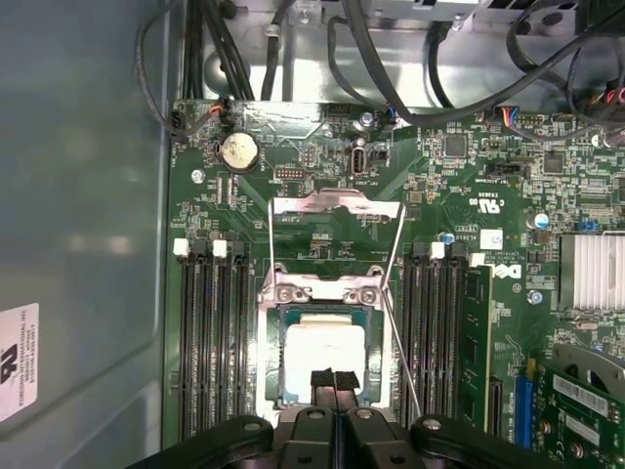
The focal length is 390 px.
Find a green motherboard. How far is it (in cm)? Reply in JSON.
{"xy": [324, 194], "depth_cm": 21.6}
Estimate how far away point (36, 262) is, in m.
0.12
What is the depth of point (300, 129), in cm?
22.2
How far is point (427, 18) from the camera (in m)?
0.15
